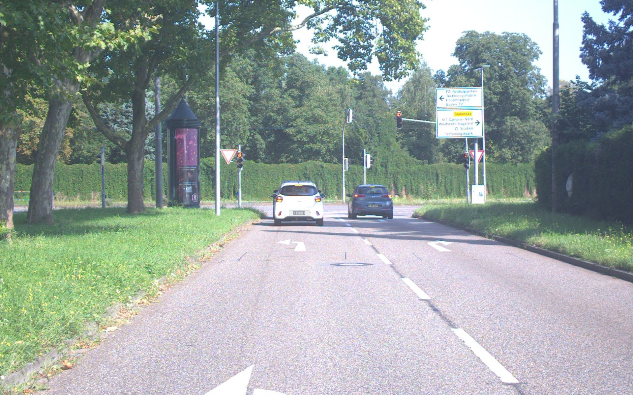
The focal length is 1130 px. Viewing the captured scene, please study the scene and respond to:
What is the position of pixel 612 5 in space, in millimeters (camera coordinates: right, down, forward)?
(10021, -6310, 37995)

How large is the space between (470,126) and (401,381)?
149 ft

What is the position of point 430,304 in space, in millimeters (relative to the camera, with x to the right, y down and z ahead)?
(1414, 1339, 13719)

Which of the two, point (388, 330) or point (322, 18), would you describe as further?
point (322, 18)

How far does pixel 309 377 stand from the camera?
28.0 ft

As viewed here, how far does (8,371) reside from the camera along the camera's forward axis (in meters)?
7.83

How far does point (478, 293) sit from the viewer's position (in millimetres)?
15110

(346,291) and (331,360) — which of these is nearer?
(331,360)

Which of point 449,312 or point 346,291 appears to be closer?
point 449,312

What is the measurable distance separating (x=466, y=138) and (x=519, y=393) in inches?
1804

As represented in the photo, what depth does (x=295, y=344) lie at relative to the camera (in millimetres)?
10244

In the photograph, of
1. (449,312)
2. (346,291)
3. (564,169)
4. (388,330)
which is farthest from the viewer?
(564,169)

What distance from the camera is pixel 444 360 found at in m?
9.44

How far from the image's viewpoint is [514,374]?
8.83 metres

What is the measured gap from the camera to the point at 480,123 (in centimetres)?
5299

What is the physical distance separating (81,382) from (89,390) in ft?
1.05

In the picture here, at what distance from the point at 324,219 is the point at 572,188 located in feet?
31.8

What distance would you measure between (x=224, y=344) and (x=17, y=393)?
111 inches

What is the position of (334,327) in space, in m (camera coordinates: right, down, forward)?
(0.20, 1.35, 11.48)

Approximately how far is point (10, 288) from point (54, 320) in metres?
1.78

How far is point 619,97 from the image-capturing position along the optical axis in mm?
35935

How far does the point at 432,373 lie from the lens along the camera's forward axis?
874cm

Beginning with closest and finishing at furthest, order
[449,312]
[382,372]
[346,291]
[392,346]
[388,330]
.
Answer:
[382,372] < [392,346] < [388,330] < [449,312] < [346,291]
